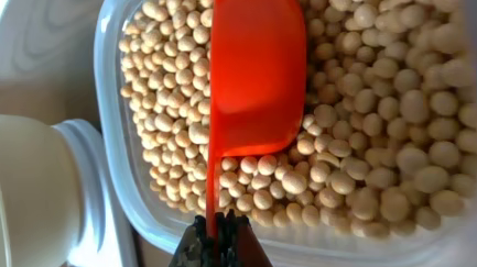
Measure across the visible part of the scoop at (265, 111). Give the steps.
Physical size ≈ 2.8 cm
Opposite edges: (210, 110), (302, 113)
Apparent size = √((302 - 210)² + (113 - 110)²) = 92 px
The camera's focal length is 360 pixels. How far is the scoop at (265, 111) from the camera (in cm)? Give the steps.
Distance = focal length · physical size / apparent size = 360 · 2.8 / 92 = 11.0 cm
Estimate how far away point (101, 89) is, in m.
0.175
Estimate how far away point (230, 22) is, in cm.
10.8
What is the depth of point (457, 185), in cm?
7.8
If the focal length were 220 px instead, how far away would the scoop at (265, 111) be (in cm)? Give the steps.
Distance = focal length · physical size / apparent size = 220 · 2.8 / 92 = 6.7 cm
